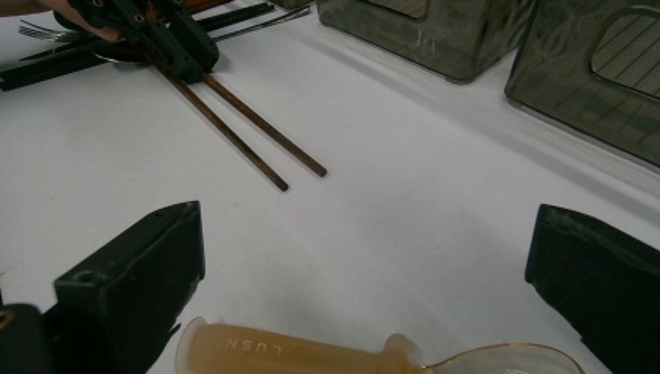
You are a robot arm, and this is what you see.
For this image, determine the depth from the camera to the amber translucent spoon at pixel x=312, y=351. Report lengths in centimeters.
11.7 cm

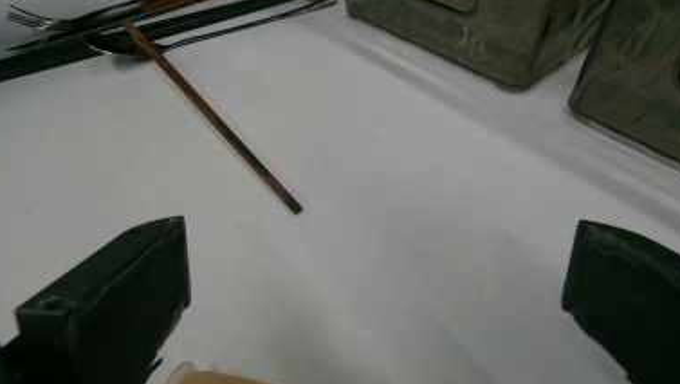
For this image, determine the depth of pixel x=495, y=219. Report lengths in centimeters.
15.5 cm

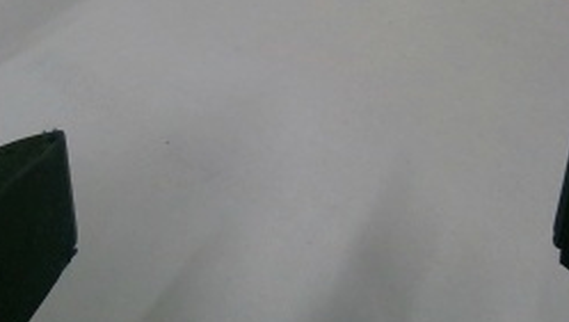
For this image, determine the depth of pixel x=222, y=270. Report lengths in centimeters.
13.8 cm

